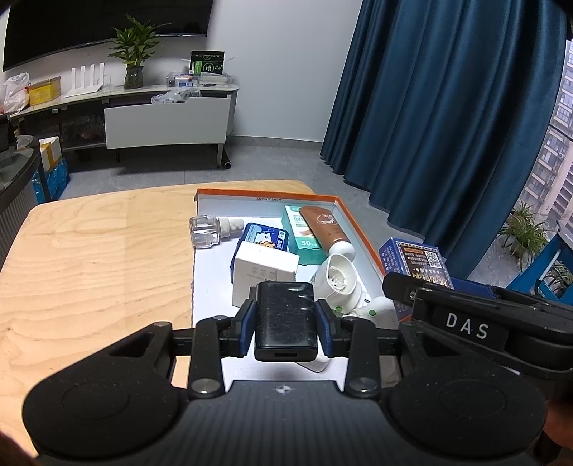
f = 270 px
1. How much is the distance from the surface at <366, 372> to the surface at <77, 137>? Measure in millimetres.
Approximately 1595mm.
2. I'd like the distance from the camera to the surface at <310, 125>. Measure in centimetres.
Close to 176.4cm.
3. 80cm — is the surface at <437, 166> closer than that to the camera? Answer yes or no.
No
